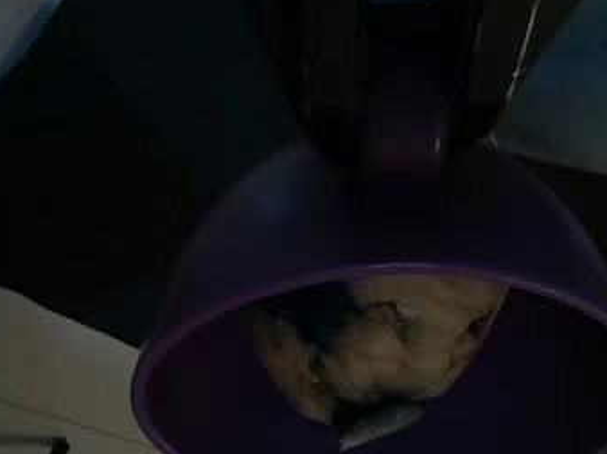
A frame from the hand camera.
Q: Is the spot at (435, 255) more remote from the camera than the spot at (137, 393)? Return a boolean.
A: false
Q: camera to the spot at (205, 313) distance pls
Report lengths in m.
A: 0.094 metres
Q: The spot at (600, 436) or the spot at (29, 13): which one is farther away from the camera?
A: the spot at (29, 13)
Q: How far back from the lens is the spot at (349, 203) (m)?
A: 0.093 metres
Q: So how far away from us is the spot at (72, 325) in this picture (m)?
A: 0.927 metres
